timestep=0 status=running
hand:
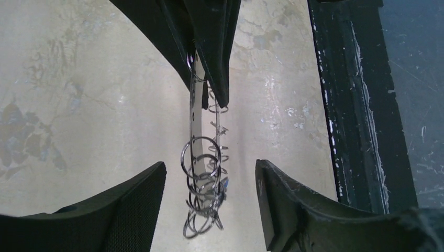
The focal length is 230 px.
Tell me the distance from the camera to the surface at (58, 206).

approx. 28.1 cm

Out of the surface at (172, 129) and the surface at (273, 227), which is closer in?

the surface at (273, 227)

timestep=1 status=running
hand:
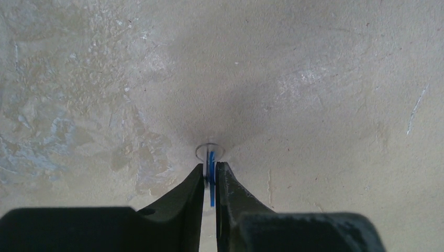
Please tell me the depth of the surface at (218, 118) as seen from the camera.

approx. 14.6 cm

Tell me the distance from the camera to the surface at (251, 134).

approx. 15.3 cm

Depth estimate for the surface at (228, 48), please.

approx. 12.5 cm

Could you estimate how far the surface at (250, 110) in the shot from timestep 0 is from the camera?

approx. 32.5 cm

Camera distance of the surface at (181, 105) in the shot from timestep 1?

approx. 14.0 cm

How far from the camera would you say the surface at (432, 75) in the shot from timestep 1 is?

approx. 14.0 cm

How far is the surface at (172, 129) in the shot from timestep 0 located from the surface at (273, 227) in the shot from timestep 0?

approx. 22.6 cm

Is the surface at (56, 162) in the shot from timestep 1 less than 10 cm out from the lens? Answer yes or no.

no

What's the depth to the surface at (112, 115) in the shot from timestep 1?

approx. 14.1 cm

